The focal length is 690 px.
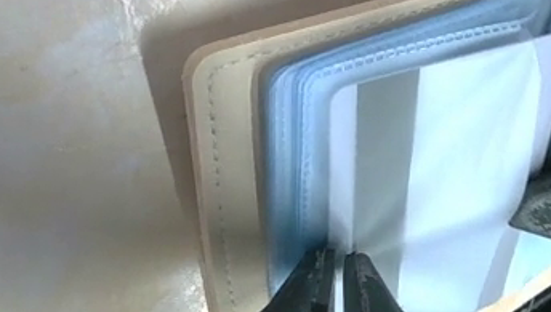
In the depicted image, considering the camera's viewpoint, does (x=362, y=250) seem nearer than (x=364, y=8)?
No

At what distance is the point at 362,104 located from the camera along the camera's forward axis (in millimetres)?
136

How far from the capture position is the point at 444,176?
0.16 metres

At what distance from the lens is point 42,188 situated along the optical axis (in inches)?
4.51

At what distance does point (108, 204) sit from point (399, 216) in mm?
67

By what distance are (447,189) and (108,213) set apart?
0.08m

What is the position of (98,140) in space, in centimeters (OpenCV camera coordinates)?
(-2.9, -0.3, 11.7)

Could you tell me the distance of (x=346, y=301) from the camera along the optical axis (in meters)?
0.11

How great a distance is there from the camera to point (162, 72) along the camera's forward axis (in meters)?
0.12

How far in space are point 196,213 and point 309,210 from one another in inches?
0.93

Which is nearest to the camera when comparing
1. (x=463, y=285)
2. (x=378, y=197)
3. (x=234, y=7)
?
(x=234, y=7)

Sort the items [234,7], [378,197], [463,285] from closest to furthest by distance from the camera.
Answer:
[234,7] < [378,197] < [463,285]

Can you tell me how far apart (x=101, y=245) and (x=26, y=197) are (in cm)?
1.7

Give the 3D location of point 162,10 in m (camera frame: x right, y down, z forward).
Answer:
(-0.018, -0.023, 0.113)

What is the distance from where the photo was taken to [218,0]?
0.12m

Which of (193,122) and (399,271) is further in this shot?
(399,271)

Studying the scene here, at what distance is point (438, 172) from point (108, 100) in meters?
0.08

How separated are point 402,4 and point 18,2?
0.228 ft

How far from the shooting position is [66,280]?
124 millimetres

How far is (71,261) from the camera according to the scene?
12.3 cm

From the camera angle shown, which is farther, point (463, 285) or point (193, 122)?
point (463, 285)

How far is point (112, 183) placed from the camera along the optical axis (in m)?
0.12

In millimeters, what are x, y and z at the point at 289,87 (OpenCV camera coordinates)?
(3, -12, 123)
